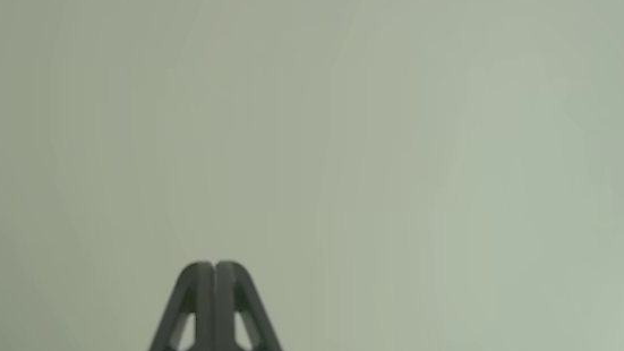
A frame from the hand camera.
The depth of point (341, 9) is 61.5 centimeters.
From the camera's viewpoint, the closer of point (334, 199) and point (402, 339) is point (334, 199).
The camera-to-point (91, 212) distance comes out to 67.6 centimeters.
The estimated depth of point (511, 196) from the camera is 75.1 centimeters.
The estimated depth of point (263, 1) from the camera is 59.7 centimeters.
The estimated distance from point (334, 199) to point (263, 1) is 25.6 centimeters.
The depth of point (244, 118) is 65.1 centimeters.
